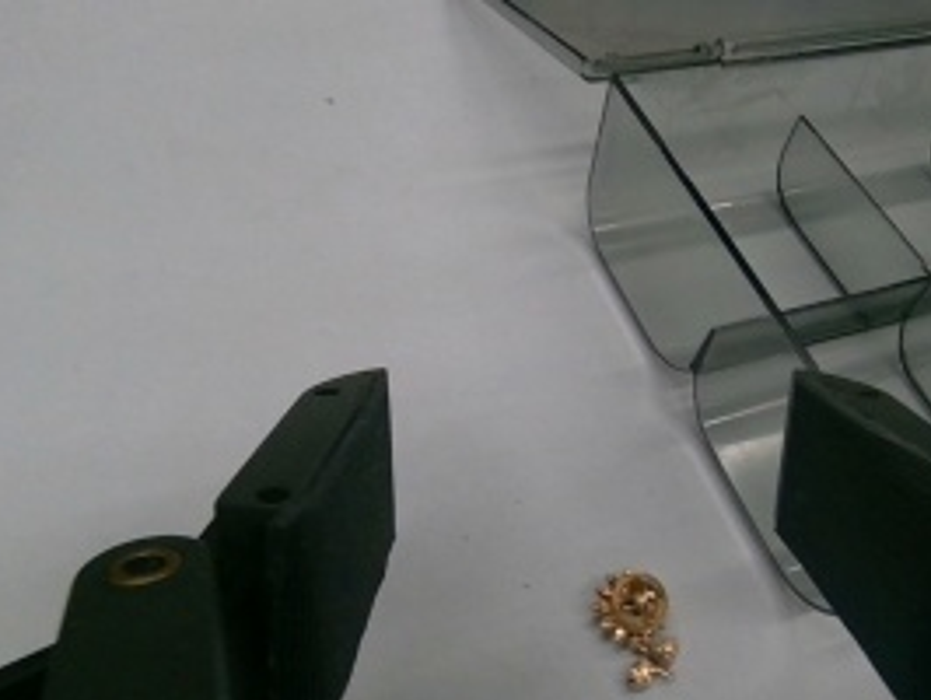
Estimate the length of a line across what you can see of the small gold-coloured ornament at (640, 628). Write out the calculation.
Physical size ≈ 2.2 cm
Opposite edges: (613, 574), (665, 677)
Apparent size = √((665 - 613)² + (677 - 574)²) = 115 px
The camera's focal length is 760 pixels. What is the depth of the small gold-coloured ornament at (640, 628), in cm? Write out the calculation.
Distance from the camera = focal length · physical size / apparent size = 760 · 2.2 / 115 = 14.5 cm
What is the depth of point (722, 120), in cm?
19.5
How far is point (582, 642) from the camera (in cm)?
14.8
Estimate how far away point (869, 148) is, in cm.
22.6
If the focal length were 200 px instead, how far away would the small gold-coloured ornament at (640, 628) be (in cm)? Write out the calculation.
Distance from the camera = focal length · physical size / apparent size = 200 · 2.2 / 115 = 3.8 cm
